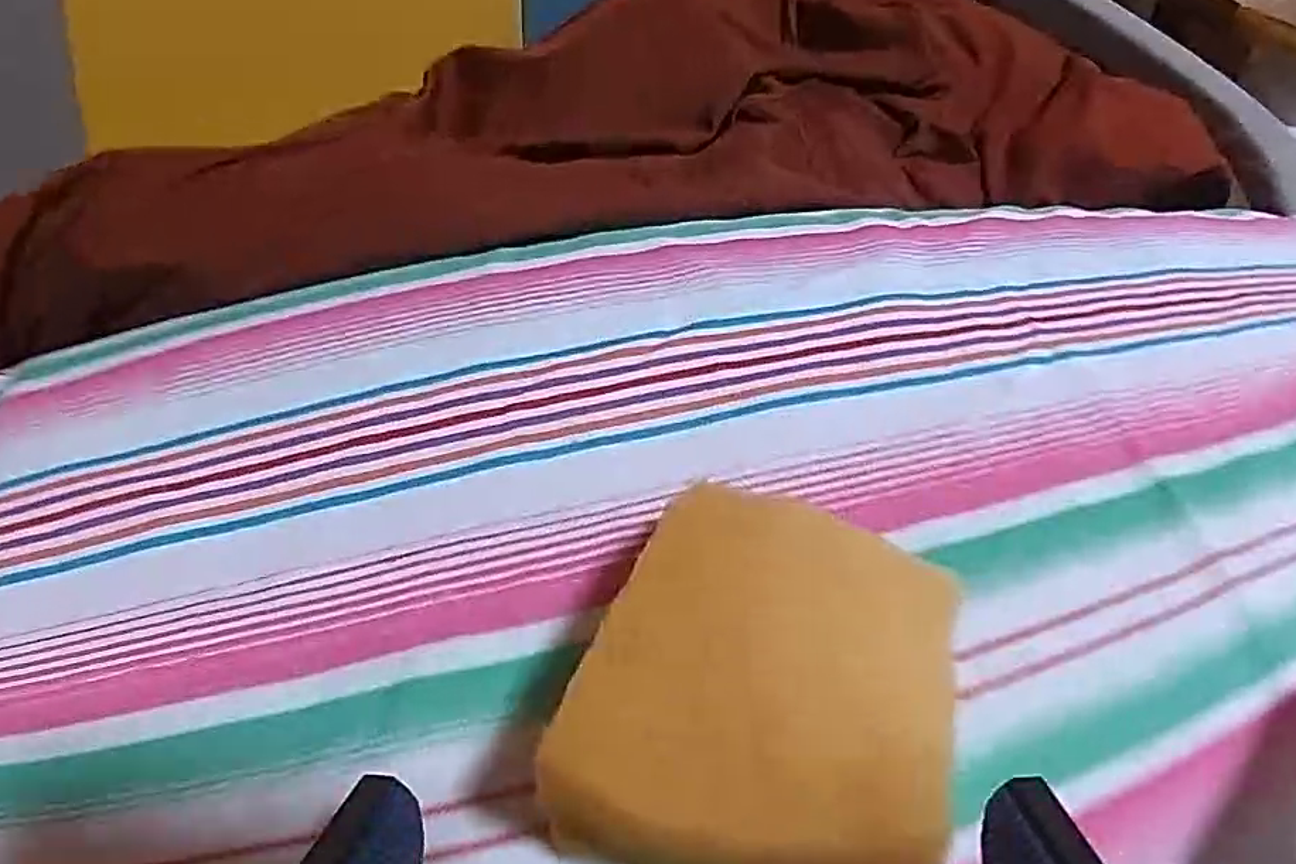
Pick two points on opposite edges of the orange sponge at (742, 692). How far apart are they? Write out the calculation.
True size ≈ 5.5 cm
Endpoints: (586, 648), (953, 753)
Size in pixels = √((953 − 586)² + (753 − 648)²) = 382 px
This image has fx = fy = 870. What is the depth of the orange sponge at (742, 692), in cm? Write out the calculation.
Distance from the camera = focal length × true size / size in pixels = 870 × 5.5 / 382 = 12.5 cm
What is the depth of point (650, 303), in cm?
22.0
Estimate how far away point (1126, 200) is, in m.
0.416
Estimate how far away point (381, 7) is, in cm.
55.5
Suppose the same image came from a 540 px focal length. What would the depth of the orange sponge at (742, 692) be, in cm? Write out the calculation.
Distance from the camera = focal length × true size / size in pixels = 540 × 5.5 / 382 = 7.8 cm
